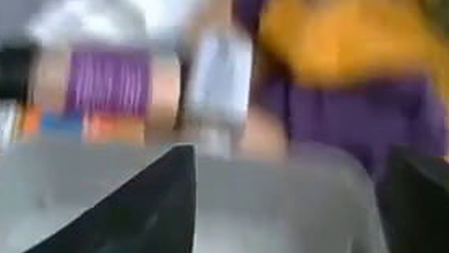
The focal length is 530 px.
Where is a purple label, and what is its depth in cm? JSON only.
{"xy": [109, 81], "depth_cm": 32.1}
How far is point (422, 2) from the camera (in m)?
0.481
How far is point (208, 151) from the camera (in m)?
0.270
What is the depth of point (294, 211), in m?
0.311
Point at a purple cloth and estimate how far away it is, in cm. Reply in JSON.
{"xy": [372, 117], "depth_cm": 39.8}
